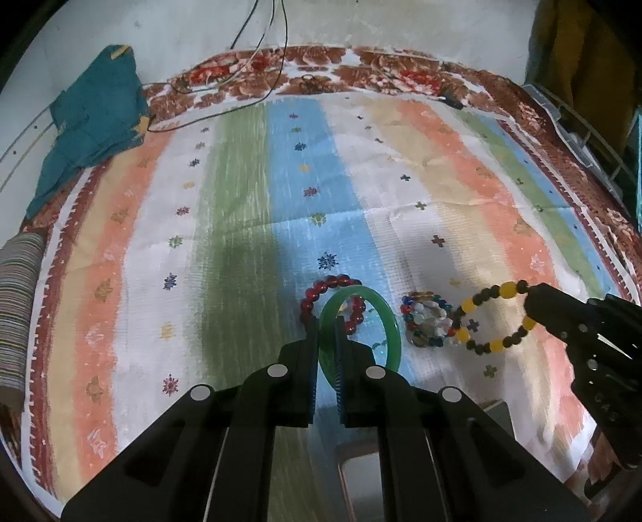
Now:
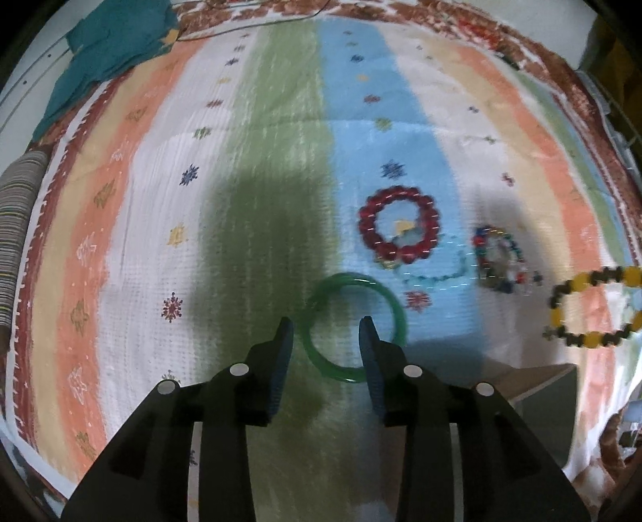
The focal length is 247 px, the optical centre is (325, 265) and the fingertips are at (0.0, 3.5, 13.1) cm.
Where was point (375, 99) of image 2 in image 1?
[314, 191]
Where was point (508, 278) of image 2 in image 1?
[437, 334]
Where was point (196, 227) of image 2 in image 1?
[180, 325]
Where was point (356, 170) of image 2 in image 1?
[297, 267]
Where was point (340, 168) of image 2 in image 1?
[284, 268]
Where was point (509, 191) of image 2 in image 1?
[440, 252]
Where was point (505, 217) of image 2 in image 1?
[435, 278]
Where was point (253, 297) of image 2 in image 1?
[227, 378]
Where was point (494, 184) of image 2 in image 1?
[423, 251]
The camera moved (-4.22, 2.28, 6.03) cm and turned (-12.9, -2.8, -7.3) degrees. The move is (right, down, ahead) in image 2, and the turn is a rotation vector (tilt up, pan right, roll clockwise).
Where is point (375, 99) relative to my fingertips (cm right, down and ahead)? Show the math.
Same point in image 1: (314, 191)
Lens distortion: too large to triangulate
Estimated depth ≈ 23.9 cm
Right of the camera ≈ 5.9 cm
Down from the camera ≈ -19.5 cm
From the fingertips = (right, down, depth) - fingertips = (5.9, -19.5, 23.9) - (0.0, 3.5, 13.1) = (5.9, -23.0, 10.8) cm
Between the fingers? no
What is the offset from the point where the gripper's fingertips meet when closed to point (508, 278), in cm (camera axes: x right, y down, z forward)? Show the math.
Same point in image 1: (437, 334)
Lens distortion: too large to triangulate
Estimated depth ≈ 18.1 cm
Right of the camera ≈ 16.8 cm
Down from the camera ≈ 1.2 cm
From the fingertips = (right, down, depth) - fingertips = (16.8, 1.2, 18.1) - (0.0, 3.5, 13.1) = (16.8, -2.3, 5.0) cm
Between the fingers? no
